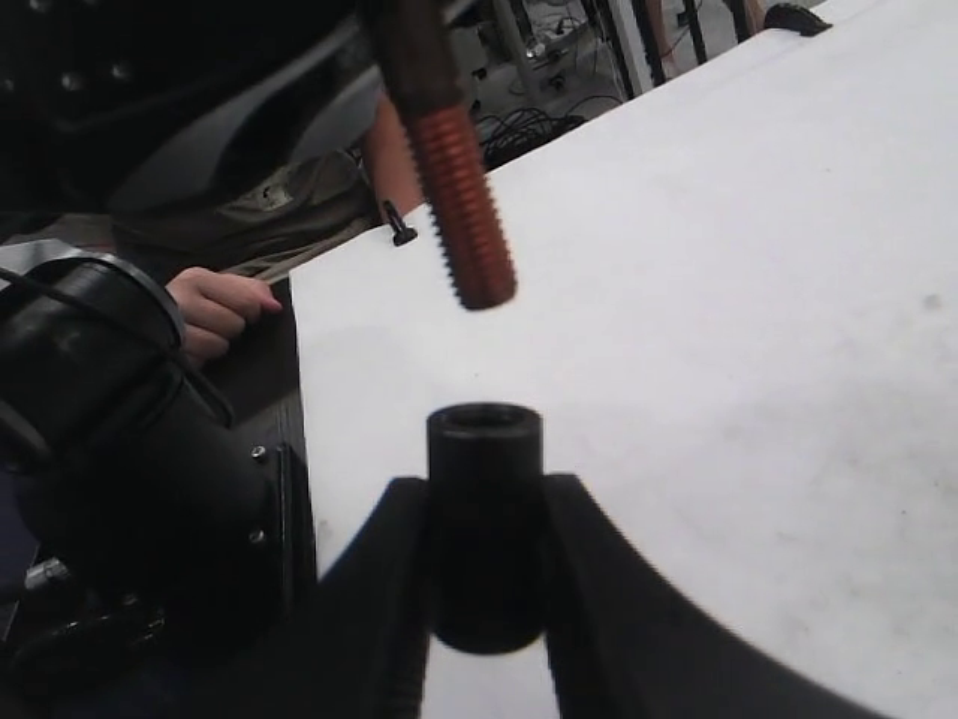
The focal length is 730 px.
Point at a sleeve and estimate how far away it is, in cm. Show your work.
Pixel: (482, 450)
Endpoints: (486, 403), (486, 653)
Apparent size = 653 − 403 = 250 px
Real size ≈ 3.8 cm
Distance from the camera = focal length × real size ÷ apparent size = 730 × 3.8 ÷ 250 = 11.1 cm
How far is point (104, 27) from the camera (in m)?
0.12
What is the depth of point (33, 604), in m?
0.41
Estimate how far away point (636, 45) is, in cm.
187.5
